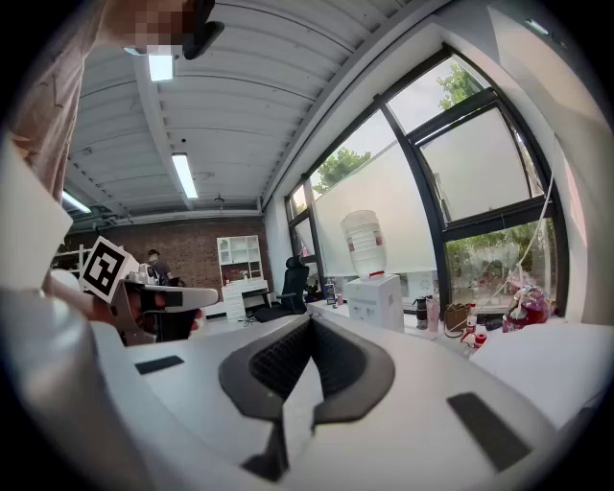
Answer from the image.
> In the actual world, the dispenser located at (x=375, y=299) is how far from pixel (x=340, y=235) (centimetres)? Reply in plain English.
About 124 cm, straight-line.
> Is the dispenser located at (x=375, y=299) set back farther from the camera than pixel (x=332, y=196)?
No.
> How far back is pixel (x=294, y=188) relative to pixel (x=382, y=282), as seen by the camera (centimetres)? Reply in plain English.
Just about 208 cm.
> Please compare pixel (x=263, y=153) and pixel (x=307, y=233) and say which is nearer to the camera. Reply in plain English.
Pixel (x=263, y=153) sits closer.
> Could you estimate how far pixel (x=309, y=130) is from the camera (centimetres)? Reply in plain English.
I'd estimate 162 cm.
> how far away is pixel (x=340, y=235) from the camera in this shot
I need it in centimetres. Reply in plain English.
The camera is 196 cm from pixel (x=340, y=235).
